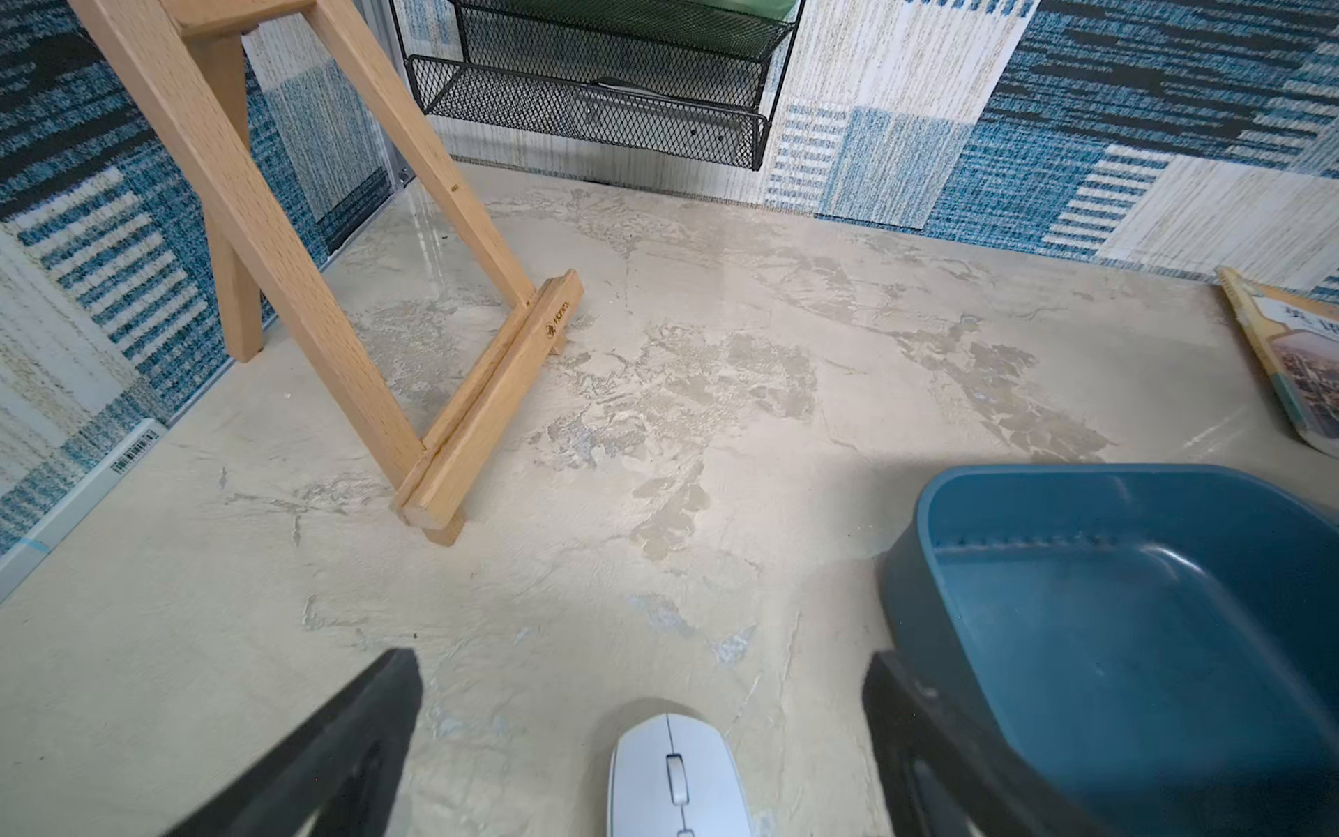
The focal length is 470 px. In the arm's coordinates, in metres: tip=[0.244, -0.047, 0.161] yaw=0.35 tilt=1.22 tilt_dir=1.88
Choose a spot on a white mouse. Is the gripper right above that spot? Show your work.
White mouse: pixel (676, 789)
Going straight down, the gripper lands at: (613, 768)
Error right in the image ≈ 0.025 m
Error up in the image ≈ -0.007 m
Image right, in the arm's axes = (cos(yaw), sin(yaw)) = (cos(0.35), sin(0.35)) = (0.939, 0.343)
Image up, in the arm's axes = (-sin(yaw), cos(yaw)) = (-0.343, 0.939)
Move = error right * image right + error up * image up = 0.025 * (0.939, 0.343) + (-0.007) * (-0.343, 0.939) = (0.026, 0.002) m
Goal = tip + move = (0.244, -0.047) + (0.026, 0.002) = (0.270, -0.045) m
Length of the move = sqrt(0.026^2 + 0.002^2) = 0.026 m
Lined up (within 0.02 m)? 0.026 >= 0.02, so no
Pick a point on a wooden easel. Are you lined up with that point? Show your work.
Wooden easel: pixel (169, 44)
Going straight down, the gripper lands at: (613, 768)
Error right in the image ≈ -0.162 m
Error up in the image ≈ 0.159 m
Image right, in the arm's axes = (cos(yaw), sin(yaw)) = (cos(0.35), sin(0.35)) = (0.939, 0.343)
Image up, in the arm's axes = (-sin(yaw), cos(yaw)) = (-0.343, 0.939)
Move = error right * image right + error up * image up = -0.162 * (0.939, 0.343) + 0.159 * (-0.343, 0.939) = (-0.207, 0.094) m
Goal = tip + move = (0.244, -0.047) + (-0.207, 0.094) = (0.037, 0.047) m
Length of the move = sqrt((-0.207)^2 + 0.094^2) = 0.227 m
Lined up (within 0.02 m)? 0.227 >= 0.02, so no
